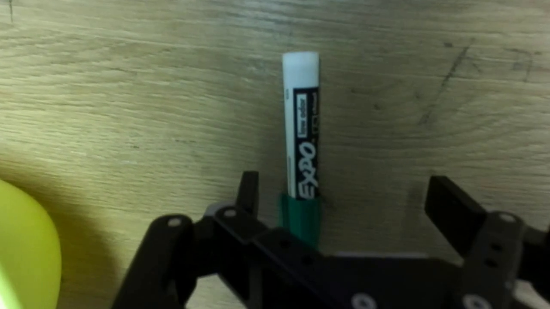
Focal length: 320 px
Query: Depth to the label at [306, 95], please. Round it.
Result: 16 cm
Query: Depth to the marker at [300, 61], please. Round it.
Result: 16 cm
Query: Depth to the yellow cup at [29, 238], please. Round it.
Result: 16 cm
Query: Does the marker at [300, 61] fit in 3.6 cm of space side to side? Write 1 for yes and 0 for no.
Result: 1
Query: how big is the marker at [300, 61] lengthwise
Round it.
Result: 8 cm
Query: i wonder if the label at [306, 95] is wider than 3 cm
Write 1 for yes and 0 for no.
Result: 0
